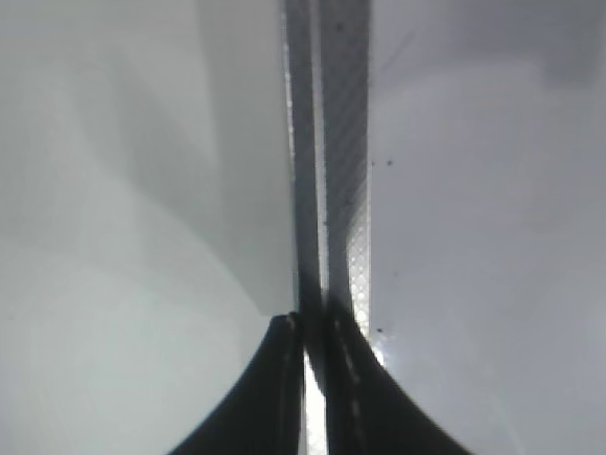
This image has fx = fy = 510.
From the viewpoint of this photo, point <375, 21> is 104 mm away.
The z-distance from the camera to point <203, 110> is 110 mm.
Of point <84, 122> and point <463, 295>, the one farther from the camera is point <463, 295>.
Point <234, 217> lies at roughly 120 mm from the camera.
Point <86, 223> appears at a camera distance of 119 mm.
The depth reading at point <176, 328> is 131 mm.
